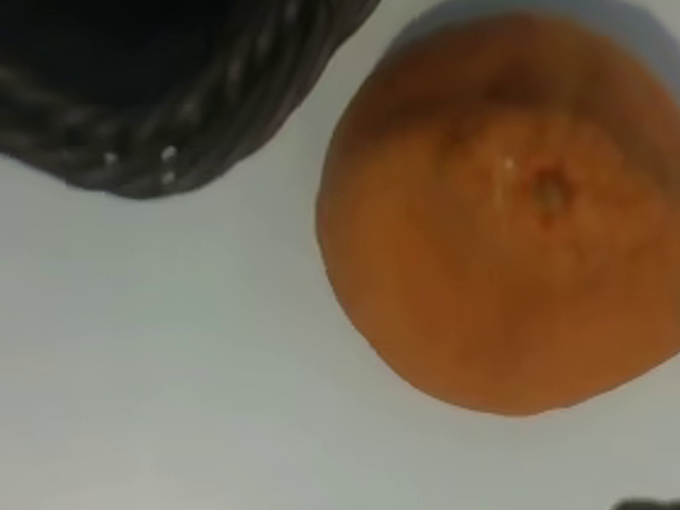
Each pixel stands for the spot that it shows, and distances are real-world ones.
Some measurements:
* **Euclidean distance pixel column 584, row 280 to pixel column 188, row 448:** 12.2 centimeters
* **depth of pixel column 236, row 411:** 33.6 centimeters
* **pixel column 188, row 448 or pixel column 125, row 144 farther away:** pixel column 188, row 448
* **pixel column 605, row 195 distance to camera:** 26.6 centimeters
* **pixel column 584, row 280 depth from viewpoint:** 27.7 centimeters
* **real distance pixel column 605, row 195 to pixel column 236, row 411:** 12.3 centimeters
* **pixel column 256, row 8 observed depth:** 24.2 centimeters
